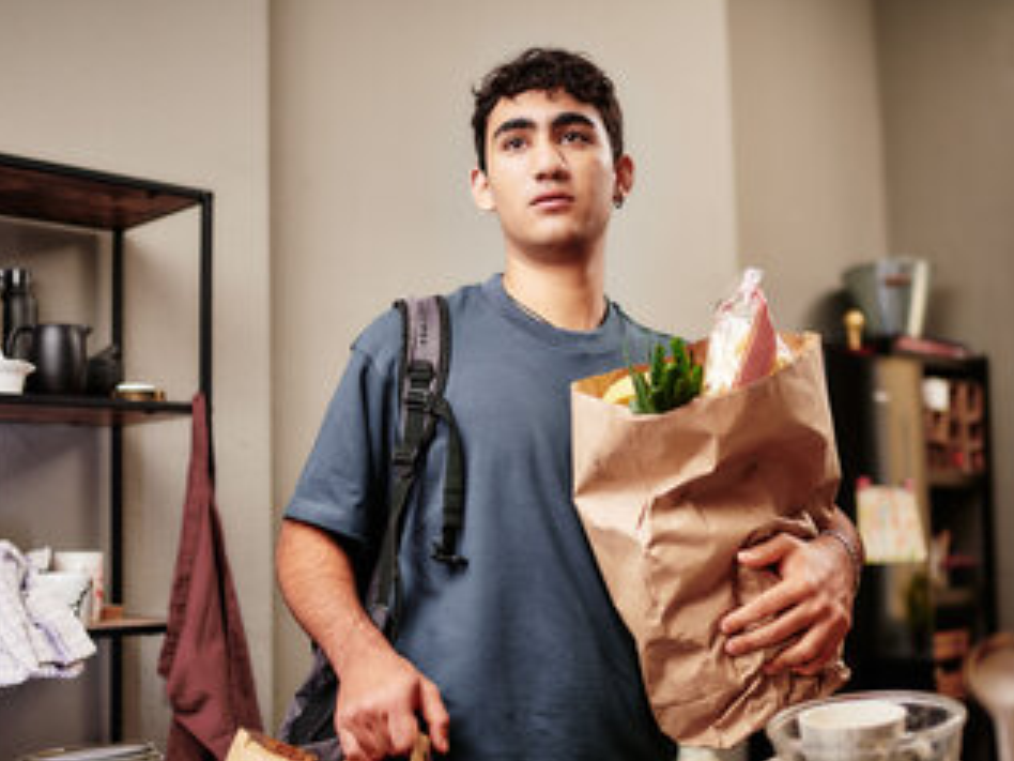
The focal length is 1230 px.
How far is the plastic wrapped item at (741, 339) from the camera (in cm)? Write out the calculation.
Opposite edges: (746, 268), (746, 385)
True size ≈ 11.2 cm
Apparent size = 385 − 268 = 117 px
Distance = focal length × true size ÷ apparent size = 1230 × 11.2 ÷ 117 = 117.7 cm
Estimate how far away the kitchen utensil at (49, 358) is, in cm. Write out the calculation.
Opposite edges: (8, 349), (88, 349)
True size ≈ 15.2 cm
Apparent size = 88 − 8 = 80 px
Distance = focal length × true size ÷ apparent size = 1230 × 15.2 ÷ 80 = 233.7 cm
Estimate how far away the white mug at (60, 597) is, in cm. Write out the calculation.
Opposite edges: (29, 580), (92, 609)
True size ≈ 12.9 cm
Apparent size = √((92 − 29)² + (609 − 580)²) = 69 px
Distance = focal length × true size ÷ apparent size = 1230 × 12.9 ÷ 69 = 230.0 cm
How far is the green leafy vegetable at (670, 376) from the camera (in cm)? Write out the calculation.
Opposite edges: (667, 339), (666, 413)
True size ≈ 6.9 cm
Apparent size = √((667 − 666)² + (413 − 339)²) = 74 px
Distance = focal length × true size ÷ apparent size = 1230 × 6.9 ÷ 74 = 114.7 cm
